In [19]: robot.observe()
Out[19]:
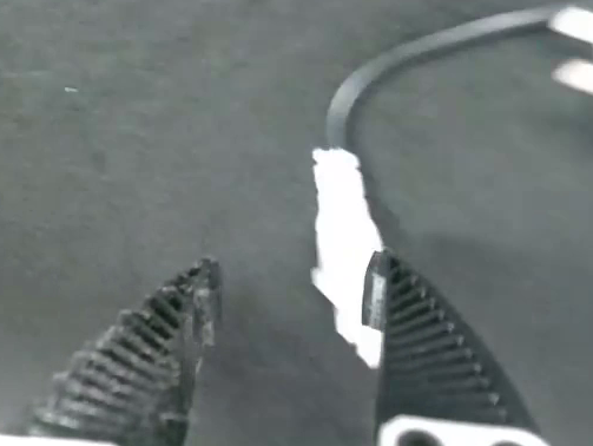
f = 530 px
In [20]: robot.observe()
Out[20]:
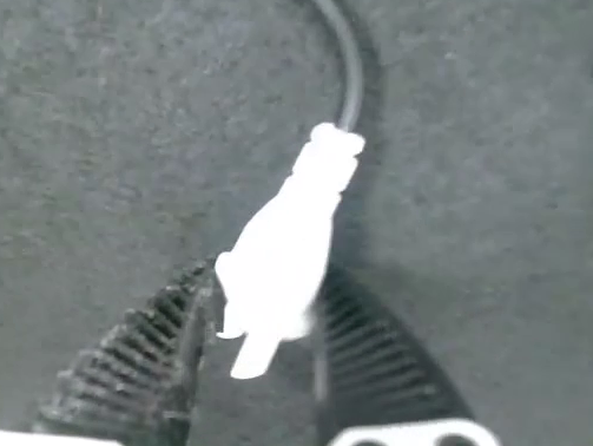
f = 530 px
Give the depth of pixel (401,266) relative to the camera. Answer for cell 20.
4.8 inches
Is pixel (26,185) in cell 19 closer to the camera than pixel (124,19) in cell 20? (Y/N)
N
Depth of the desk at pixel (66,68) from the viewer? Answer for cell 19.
5.1 inches
